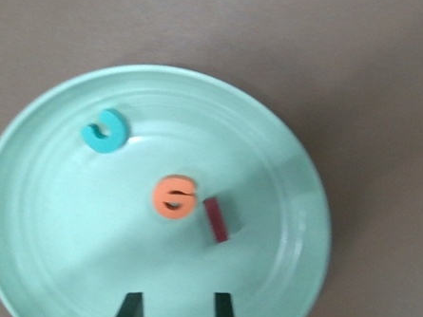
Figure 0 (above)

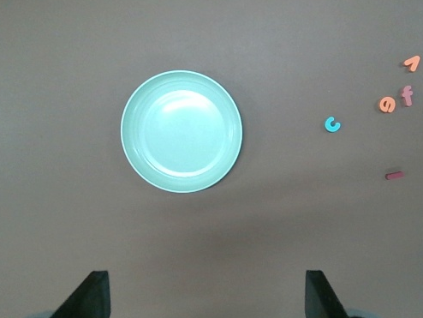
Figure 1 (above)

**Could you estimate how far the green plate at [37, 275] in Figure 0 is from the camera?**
Maybe 22.0 cm.

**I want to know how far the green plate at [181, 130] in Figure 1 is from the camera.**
Its depth is about 55.7 cm.

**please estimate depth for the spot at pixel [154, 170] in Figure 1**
The spot at pixel [154, 170] in Figure 1 sits about 56.2 cm away.

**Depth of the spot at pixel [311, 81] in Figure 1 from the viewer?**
The camera is 53.5 cm from the spot at pixel [311, 81] in Figure 1.

